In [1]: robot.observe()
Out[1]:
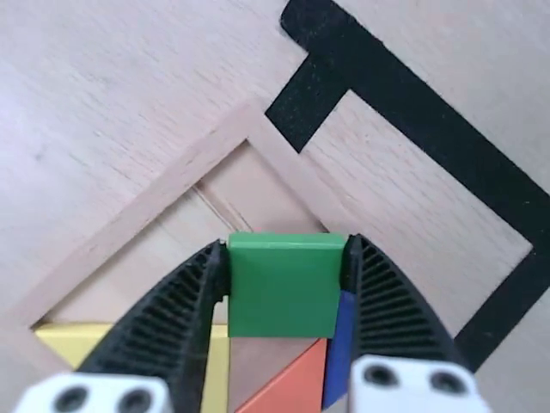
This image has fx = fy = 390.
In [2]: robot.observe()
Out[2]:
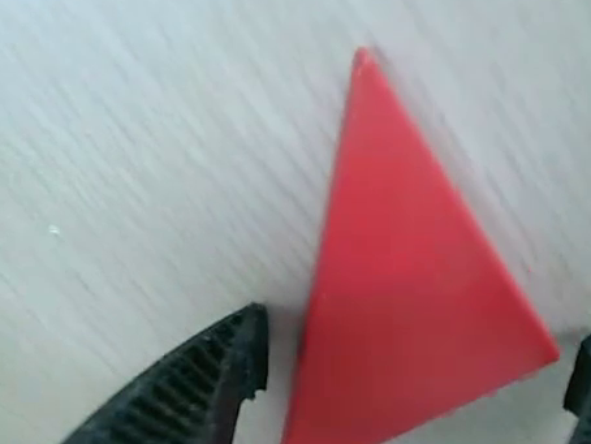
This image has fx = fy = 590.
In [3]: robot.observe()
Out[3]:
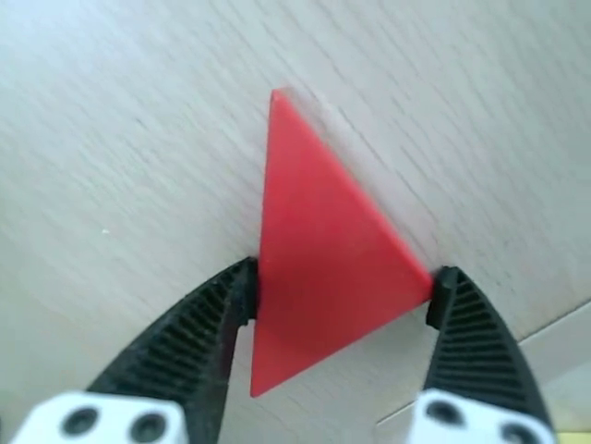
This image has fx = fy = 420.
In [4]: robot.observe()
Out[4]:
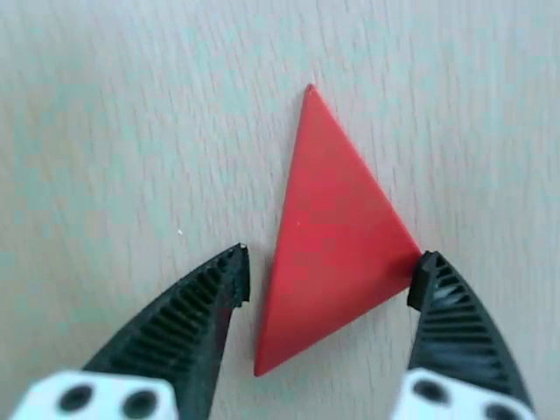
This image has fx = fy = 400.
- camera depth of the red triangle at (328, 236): 12.1 centimetres
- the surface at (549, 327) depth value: 14.4 centimetres
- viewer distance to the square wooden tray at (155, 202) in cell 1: 13.9 centimetres
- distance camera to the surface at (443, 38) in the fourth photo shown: 11.5 centimetres
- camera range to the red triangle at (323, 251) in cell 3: 11.2 centimetres
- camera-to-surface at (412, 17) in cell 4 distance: 11.3 centimetres
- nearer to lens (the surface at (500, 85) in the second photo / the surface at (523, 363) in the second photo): the surface at (500, 85) in the second photo
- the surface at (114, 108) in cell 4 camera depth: 11.5 centimetres
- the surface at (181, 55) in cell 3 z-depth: 9.4 centimetres
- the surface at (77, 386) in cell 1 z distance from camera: 7.4 centimetres
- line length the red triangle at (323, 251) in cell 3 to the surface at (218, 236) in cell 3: 2.9 centimetres
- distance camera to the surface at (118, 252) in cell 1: 14.3 centimetres
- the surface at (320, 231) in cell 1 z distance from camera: 14.8 centimetres
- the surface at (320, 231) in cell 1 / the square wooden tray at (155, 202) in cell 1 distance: 6.1 centimetres
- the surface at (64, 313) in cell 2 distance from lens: 12.1 centimetres
